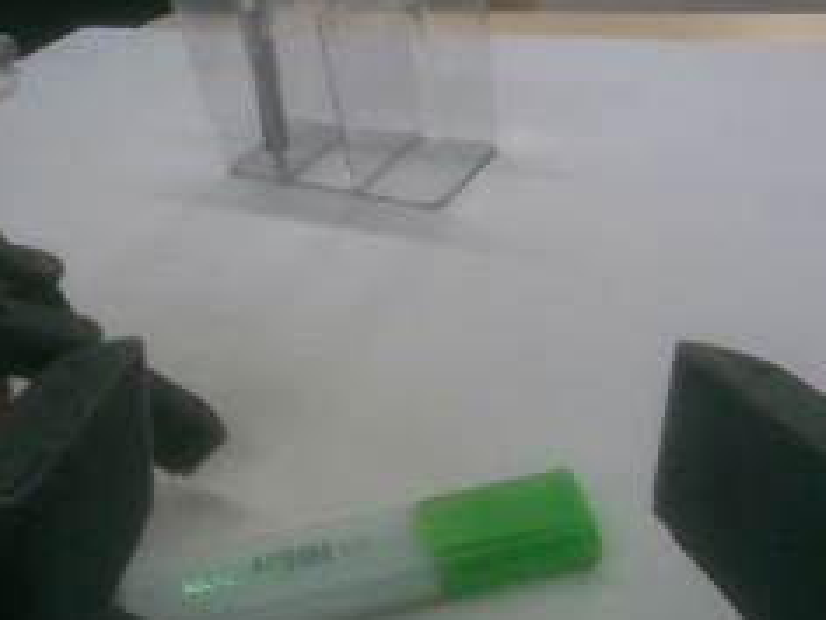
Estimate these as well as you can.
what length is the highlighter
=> 10.8 cm
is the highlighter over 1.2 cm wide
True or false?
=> true
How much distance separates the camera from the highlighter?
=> 17.9 cm
